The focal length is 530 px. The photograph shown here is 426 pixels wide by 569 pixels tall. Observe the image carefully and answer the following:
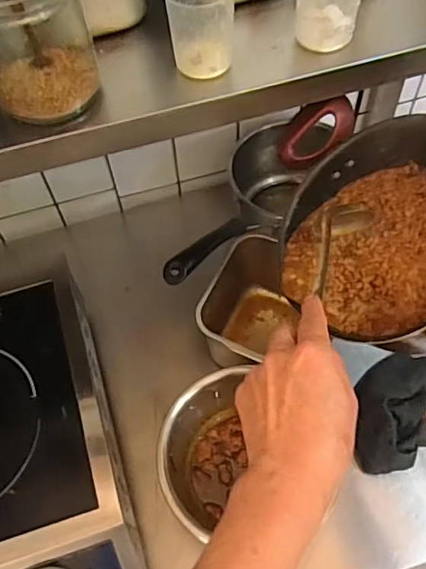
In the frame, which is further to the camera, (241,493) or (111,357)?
(111,357)

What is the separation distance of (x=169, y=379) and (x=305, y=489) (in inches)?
15.90

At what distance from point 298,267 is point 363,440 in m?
0.24

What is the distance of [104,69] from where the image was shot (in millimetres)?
476

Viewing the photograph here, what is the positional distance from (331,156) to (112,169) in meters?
0.38

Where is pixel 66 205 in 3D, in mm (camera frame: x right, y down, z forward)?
(-229, -123, 832)

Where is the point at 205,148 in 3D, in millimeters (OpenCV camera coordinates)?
(-11, -210, 826)

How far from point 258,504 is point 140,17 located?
404mm

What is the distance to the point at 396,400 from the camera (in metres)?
0.64

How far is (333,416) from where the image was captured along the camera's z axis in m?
0.33

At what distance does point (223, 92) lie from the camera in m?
0.46

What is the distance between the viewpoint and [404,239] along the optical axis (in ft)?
1.73

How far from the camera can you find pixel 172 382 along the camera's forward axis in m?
0.69

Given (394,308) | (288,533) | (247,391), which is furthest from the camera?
(394,308)

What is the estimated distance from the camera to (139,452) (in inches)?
25.62

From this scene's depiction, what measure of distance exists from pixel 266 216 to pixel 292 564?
50.9cm

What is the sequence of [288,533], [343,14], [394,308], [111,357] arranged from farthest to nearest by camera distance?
[111,357] > [394,308] > [343,14] > [288,533]

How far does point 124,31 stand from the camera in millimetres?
473

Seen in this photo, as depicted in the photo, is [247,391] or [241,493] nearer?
[241,493]

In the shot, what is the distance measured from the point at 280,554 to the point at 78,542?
0.30m

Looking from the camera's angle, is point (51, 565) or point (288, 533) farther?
point (51, 565)

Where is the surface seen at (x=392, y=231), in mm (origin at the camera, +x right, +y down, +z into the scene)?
(180, -53, 535)

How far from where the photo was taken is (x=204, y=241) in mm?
663
